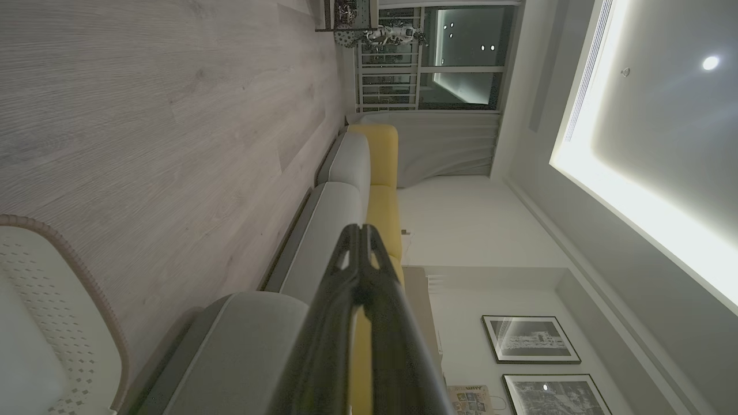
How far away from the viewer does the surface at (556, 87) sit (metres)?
3.36 m
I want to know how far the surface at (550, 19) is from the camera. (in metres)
3.32 m
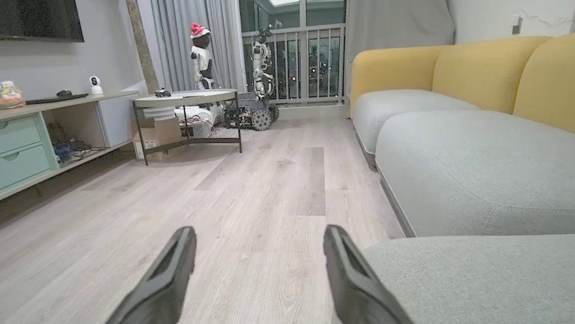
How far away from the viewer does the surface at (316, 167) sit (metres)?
2.04 m
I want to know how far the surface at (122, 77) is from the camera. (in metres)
2.81 m
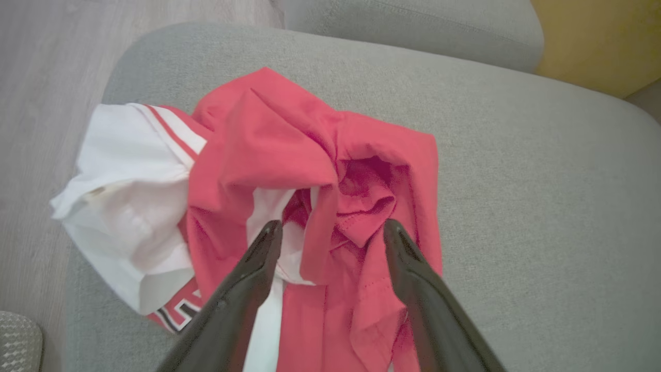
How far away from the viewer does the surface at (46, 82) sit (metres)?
0.58 m
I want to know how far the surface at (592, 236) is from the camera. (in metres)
0.40 m
